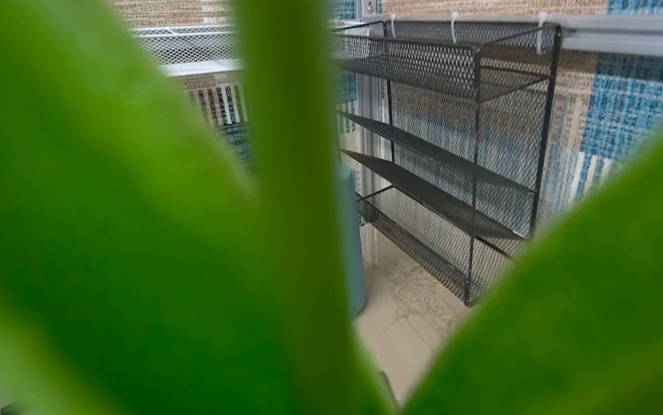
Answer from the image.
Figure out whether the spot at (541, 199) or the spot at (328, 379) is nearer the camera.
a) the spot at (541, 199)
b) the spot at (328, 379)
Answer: b
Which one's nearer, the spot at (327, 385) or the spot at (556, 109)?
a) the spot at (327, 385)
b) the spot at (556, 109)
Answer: a
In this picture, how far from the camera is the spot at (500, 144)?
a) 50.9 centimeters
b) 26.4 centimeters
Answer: a
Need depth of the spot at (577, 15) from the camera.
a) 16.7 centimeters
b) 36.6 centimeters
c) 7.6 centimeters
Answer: b
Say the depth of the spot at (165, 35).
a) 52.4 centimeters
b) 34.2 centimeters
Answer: a
